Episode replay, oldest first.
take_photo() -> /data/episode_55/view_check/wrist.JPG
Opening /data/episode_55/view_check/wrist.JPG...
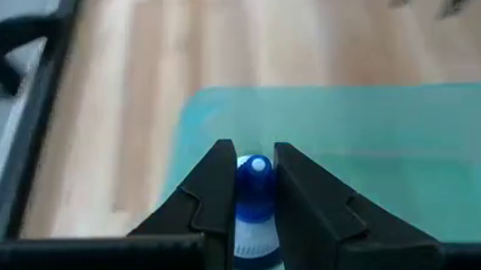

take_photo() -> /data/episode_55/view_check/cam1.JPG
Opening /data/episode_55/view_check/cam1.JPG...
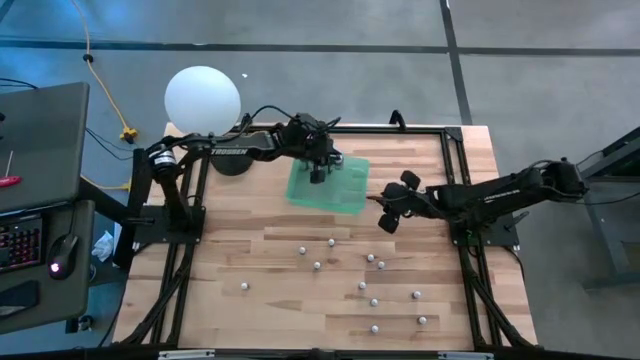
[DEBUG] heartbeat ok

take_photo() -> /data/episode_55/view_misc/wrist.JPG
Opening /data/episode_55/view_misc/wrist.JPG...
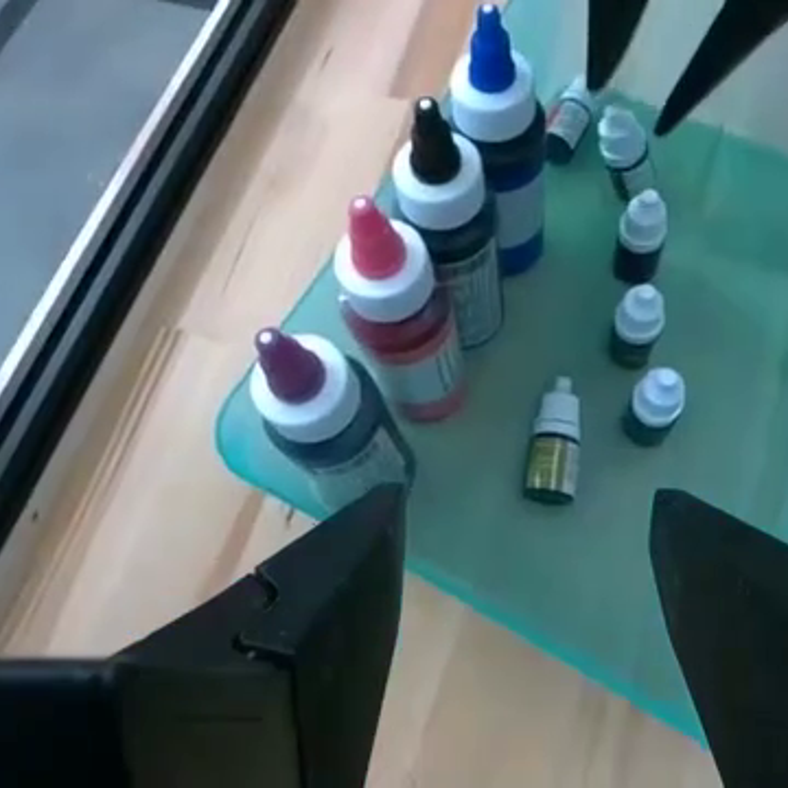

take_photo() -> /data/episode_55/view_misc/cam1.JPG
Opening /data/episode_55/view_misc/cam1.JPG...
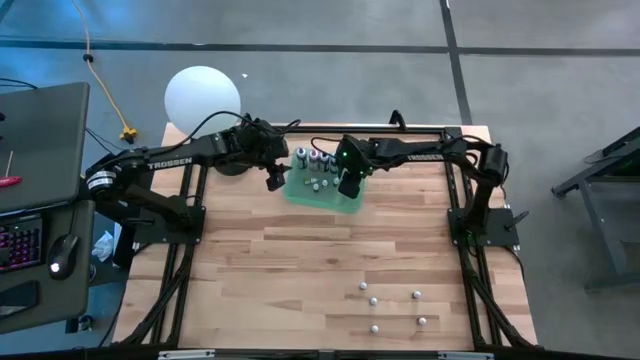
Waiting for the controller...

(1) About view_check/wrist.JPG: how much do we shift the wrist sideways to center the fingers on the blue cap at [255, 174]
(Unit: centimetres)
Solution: Left 0.3 centimetres
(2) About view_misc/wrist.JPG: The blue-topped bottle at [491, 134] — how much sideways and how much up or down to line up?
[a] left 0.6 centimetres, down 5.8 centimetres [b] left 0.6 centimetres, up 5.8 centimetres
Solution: [b]
